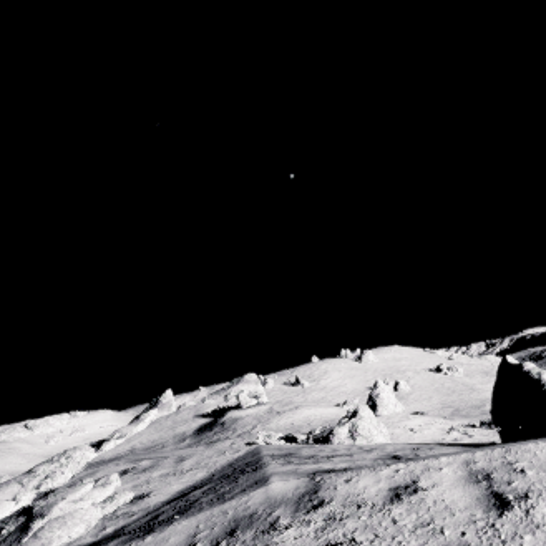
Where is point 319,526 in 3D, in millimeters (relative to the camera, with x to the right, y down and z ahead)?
(513, 2893, 5604)

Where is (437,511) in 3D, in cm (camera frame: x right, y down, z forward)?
(181, 271, 565)

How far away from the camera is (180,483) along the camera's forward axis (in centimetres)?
1037

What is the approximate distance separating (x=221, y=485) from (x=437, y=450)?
5137 mm

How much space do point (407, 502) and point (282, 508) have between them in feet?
4.83

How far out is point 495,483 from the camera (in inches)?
243

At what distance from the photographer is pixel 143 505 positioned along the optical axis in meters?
9.33

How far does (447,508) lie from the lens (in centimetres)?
570

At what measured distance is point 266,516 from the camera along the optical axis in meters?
6.08

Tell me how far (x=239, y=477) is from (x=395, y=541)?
416cm

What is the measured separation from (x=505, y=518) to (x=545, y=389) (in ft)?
22.4

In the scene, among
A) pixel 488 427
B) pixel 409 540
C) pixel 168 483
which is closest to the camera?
pixel 409 540

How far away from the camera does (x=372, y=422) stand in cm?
2616

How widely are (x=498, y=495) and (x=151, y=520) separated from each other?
16.8ft

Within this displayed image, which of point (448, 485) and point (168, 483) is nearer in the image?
point (448, 485)

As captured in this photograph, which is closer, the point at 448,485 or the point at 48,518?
the point at 448,485

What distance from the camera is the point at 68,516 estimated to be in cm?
754

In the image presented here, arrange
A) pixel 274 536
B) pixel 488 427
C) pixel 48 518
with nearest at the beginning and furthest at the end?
1. pixel 274 536
2. pixel 48 518
3. pixel 488 427

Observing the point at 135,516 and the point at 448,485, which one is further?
the point at 135,516

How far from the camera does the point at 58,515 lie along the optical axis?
7.66 metres

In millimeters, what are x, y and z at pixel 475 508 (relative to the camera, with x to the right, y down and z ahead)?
(2214, 2654, 5633)

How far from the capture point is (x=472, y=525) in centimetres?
530

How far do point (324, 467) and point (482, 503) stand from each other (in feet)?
10.6
